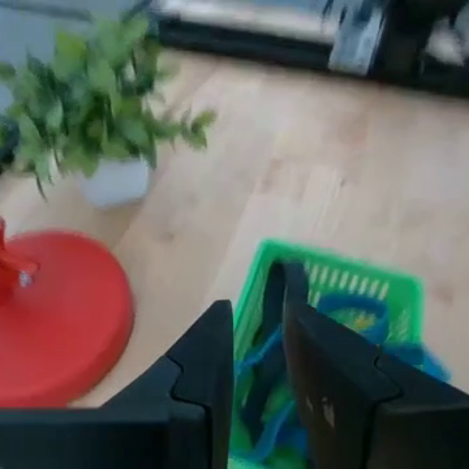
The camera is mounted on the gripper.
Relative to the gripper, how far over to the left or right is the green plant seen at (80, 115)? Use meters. left: 0.106
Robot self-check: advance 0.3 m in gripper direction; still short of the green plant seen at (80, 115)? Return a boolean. False
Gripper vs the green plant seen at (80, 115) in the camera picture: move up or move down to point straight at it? up
